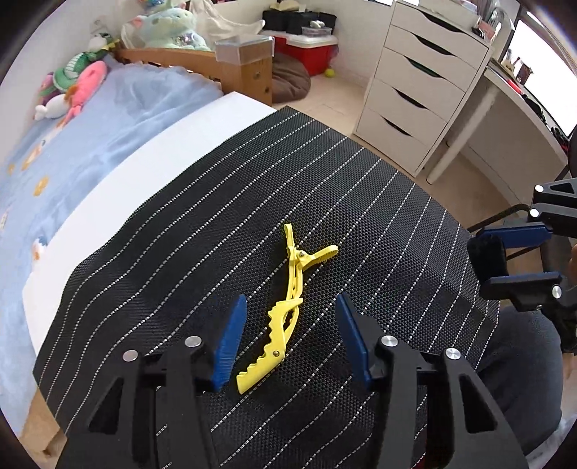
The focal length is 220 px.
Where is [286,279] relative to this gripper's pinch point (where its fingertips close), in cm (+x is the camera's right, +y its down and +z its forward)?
(-0.2, -1.3, 0.7)

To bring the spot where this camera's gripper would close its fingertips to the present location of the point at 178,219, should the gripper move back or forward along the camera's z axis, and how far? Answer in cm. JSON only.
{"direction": "forward", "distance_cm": 1.9}

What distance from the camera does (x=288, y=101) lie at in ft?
3.248

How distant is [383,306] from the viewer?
0.133m

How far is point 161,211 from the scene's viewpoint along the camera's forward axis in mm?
151

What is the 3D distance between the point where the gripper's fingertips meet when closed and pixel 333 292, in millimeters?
27

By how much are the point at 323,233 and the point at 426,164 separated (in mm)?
996

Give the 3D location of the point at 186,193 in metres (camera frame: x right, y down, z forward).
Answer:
(-0.083, -0.040, 0.159)

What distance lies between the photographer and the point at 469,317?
12.8cm

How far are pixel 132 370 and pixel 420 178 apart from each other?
1074mm

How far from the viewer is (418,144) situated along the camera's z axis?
714mm

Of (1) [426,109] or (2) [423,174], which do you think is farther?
(2) [423,174]

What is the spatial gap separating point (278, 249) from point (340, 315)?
6.0 centimetres

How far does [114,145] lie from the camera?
229 millimetres

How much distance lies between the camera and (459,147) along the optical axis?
0.616 metres

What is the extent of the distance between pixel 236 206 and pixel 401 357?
5.44 inches

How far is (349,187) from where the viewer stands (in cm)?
16.8

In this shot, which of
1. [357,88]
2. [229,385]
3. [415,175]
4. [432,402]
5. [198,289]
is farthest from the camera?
[357,88]

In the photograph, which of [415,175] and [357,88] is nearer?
[415,175]

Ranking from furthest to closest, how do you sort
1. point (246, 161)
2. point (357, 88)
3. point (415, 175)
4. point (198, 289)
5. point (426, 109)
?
point (357, 88), point (415, 175), point (426, 109), point (246, 161), point (198, 289)

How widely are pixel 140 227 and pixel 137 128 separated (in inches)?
8.32

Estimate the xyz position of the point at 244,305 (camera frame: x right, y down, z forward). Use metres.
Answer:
(-0.024, 0.032, 0.111)

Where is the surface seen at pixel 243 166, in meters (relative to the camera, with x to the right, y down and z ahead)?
(-0.039, -0.064, 0.171)

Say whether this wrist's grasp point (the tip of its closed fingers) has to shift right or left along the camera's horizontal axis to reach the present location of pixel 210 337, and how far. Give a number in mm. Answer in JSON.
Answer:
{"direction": "left", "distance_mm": 32}

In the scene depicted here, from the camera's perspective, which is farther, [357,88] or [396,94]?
[357,88]

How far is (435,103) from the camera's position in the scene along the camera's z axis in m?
0.530

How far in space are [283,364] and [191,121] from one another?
0.247 meters
